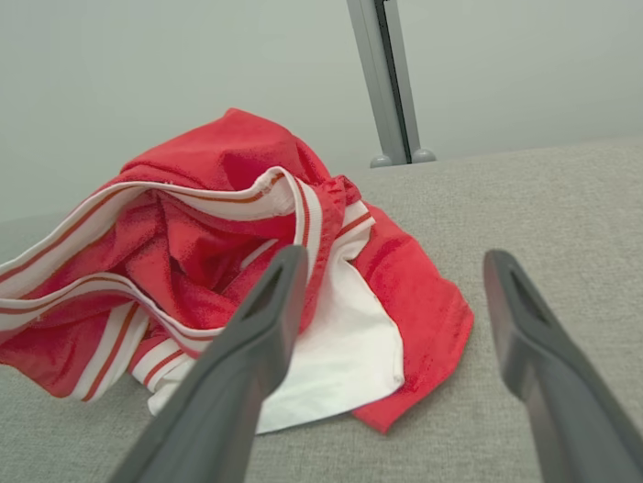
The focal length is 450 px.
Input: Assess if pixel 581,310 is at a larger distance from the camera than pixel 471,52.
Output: No
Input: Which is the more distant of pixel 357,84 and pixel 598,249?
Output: pixel 357,84
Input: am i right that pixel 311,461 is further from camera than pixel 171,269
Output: No
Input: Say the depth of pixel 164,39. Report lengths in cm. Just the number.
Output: 71.7
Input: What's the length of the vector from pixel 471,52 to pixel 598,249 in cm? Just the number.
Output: 44.9
